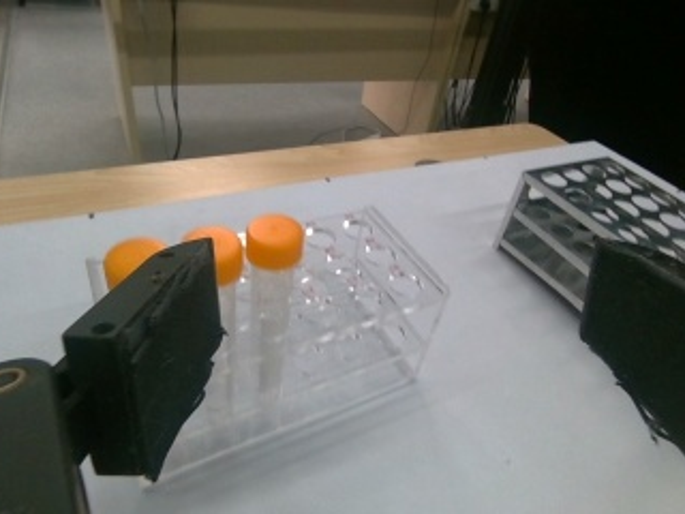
What's the range from the camera to the spot at pixel (33, 127) in inches? Roughly is fine. Don't use digits.
seventy-one inches
How far back from the lens is the spot at pixel (534, 343) in inches? Roughly is fine. Don't use digits.
twelve inches
What's the spatial distance between the spot at pixel (33, 127) and the spot at pixel (345, 121) in inches? Roughly is fine. Don't use digits.
fifty inches
Please compare the spot at pixel (521, 348) and the spot at pixel (343, 348) and say which is nearer to the camera.
the spot at pixel (343, 348)
Find the distance between the spot at pixel (369, 52) and the camera. [inches] Roughly is fine. Don't use digits.
sixty-three inches
Farther one, the spot at pixel (540, 275) or the spot at pixel (345, 121)?
the spot at pixel (345, 121)
how far between the spot at pixel (369, 52) and the spot at pixel (343, 348)
[inches] Roughly is fine. Don't use digits.
sixty-two inches
